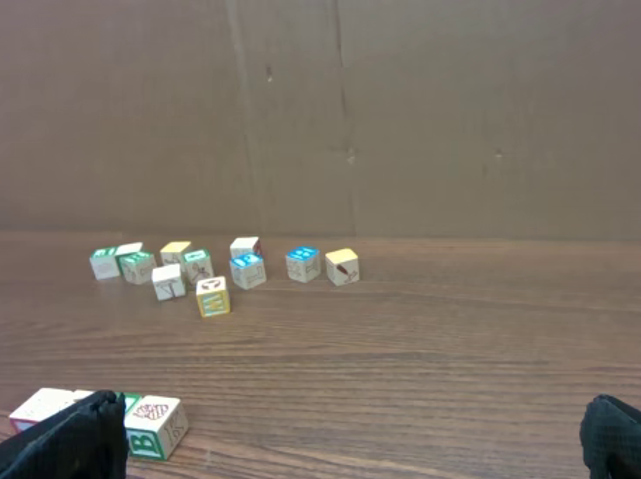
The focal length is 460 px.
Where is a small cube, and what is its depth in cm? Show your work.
Pixel: (154, 419)
Edge pixels: (152, 458), (159, 397)
Apparent size = sqrt((159 - 152)^2 + (458 - 397)^2) = 61 px
Physical size: about 4.1 cm
Depth = focal length * physical size / apparent size = 460 * 4.1 / 61 = 30.9 cm
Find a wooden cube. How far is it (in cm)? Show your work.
Pixel: (302, 259)
Edge pixels: (303, 247), (303, 282)
Apparent size = 282 - 247 = 35 px
Physical size: about 4.2 cm
Depth = focal length * physical size / apparent size = 460 * 4.2 / 35 = 55.2 cm
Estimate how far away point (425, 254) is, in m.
0.588
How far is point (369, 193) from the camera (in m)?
0.633
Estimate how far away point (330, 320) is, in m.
0.466
